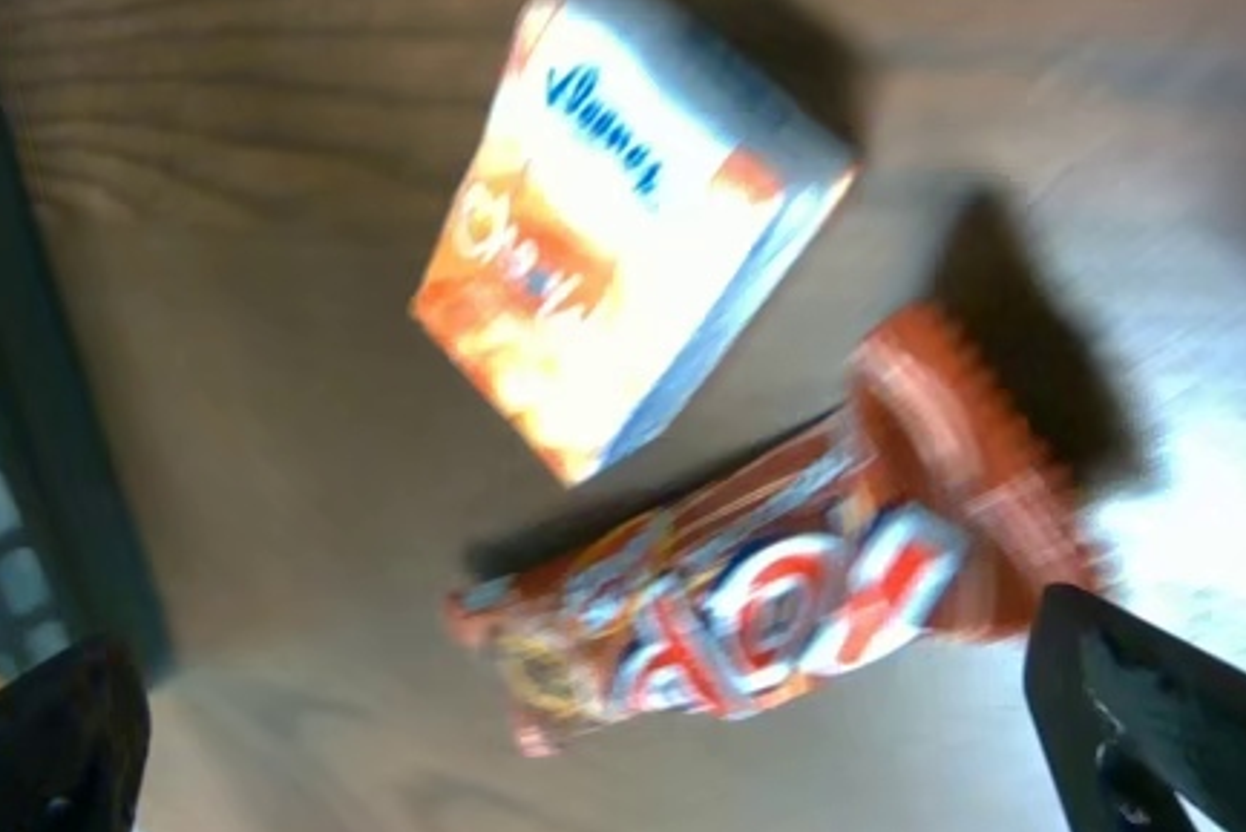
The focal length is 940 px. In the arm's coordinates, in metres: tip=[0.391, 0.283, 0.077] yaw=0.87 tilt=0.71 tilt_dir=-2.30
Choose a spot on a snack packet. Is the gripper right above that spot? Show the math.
Snack packet: at (890, 531)
Where the gripper would land: (825, 468)
Offset right in the picture ≈ 0.012 m
Offset up in the picture ≈ -0.003 m
Picture right, in the arm's axes = (cos(yaw), sin(yaw)) = (cos(0.87), sin(0.87)) = (0.645, 0.764)
Picture up, in the arm's axes = (-sin(yaw), cos(yaw)) = (-0.764, 0.645)
Move = offset right * picture right + offset up * picture up = 0.012 * (0.645, 0.764) + (-0.003) * (-0.764, 0.645) = (0.010, 0.007) m
Goal = tip + move = (0.391, 0.283) + (0.010, 0.007) = (0.401, 0.290) m
Distance to move = sqrt(0.010^2 + 0.007^2) = 0.012 m
Lined up (within 0.02 m)? 0.012 < 0.02, so yes
